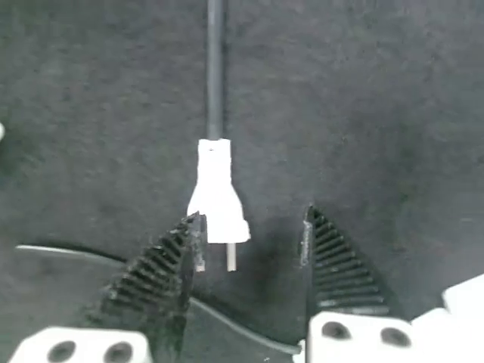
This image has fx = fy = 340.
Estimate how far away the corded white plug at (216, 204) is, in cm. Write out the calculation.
Actual span: about 2.1 cm
Edge pixels: (188, 211), (239, 200)
Span in the image = sqrt((239 - 188)^2 + (211 - 200)^2) = 52 px
Depth = focal length * actual span / span in the image = 340 * 2.1 / 52 = 13.7 cm
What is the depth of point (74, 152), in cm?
13.0
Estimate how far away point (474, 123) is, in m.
0.133
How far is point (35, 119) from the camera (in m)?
0.124
